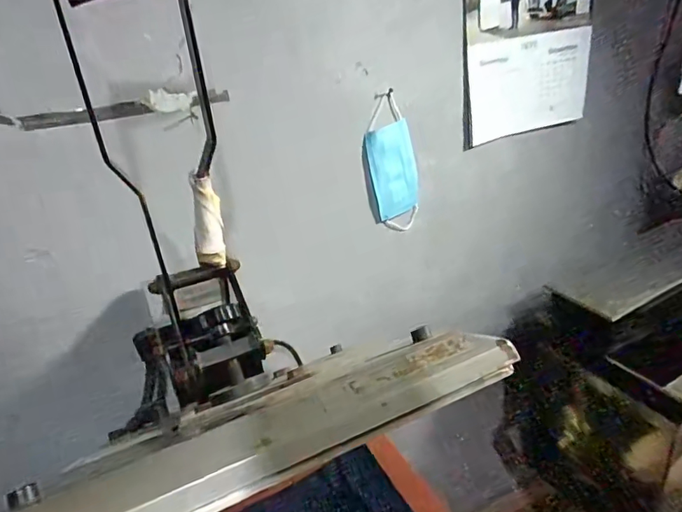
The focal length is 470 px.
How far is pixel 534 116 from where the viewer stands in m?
1.012

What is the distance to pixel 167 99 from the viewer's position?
68.8 cm

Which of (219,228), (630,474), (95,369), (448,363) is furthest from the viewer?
(630,474)

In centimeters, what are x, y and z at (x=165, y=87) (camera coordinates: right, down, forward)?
(-25.3, -24.2, 68.1)

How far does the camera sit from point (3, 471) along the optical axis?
2.265 feet

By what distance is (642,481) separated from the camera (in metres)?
0.982

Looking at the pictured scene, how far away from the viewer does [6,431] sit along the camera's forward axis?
70.5 cm

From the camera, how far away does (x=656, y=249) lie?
98.7 centimetres

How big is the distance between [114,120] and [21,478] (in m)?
0.546

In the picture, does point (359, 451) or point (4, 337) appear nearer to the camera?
point (359, 451)

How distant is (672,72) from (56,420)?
1597 mm

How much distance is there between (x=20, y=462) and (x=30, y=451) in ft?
0.060

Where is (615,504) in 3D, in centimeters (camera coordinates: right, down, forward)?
(61.2, 55.4, 105.7)

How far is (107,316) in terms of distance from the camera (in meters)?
0.800

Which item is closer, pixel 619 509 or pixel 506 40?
pixel 506 40

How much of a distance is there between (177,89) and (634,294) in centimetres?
96.1

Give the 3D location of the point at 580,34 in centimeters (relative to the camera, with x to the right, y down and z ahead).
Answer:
(47.9, -44.4, 94.9)

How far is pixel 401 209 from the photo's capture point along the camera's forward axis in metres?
0.914

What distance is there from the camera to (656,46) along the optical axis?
1.010 meters

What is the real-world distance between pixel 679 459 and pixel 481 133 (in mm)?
732

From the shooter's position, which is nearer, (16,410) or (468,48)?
(16,410)

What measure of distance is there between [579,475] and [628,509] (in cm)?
10.9

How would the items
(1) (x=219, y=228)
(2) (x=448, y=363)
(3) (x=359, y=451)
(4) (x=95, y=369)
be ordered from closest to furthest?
(2) (x=448, y=363), (1) (x=219, y=228), (3) (x=359, y=451), (4) (x=95, y=369)
